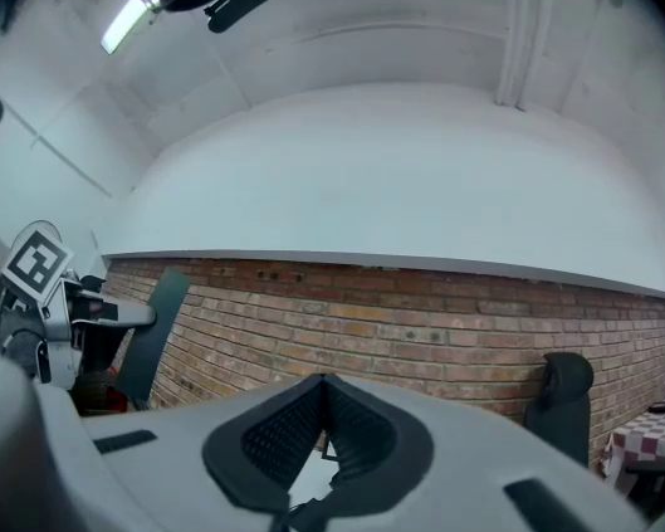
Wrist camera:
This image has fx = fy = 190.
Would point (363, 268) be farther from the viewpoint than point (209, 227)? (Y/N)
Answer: N
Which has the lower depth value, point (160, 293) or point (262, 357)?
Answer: point (160, 293)
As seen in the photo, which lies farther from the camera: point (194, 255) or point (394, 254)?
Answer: point (194, 255)
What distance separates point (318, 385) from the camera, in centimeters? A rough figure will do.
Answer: 9 cm
